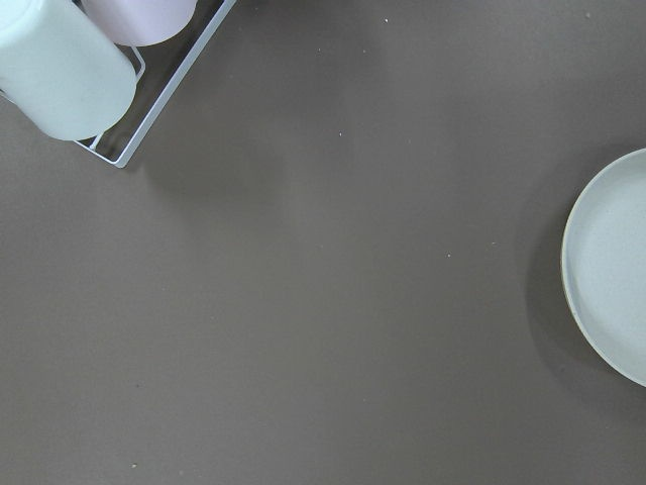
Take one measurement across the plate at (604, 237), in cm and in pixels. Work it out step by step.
True span ≈ 15.5 cm
Edges: (603, 169), (603, 359)
Span in pixels = 359 − 169 = 190 px
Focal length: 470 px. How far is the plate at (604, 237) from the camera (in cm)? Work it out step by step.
Depth = focal length × true span ÷ span in pixels = 470 × 15.5 ÷ 190 = 38.3 cm
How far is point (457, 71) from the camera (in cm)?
41.0
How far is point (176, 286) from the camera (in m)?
0.388
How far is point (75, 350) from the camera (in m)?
0.382
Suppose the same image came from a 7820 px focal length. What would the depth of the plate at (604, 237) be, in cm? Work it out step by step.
Depth = focal length × true span ÷ span in pixels = 7820 × 15.5 ÷ 190 = 637.9 cm
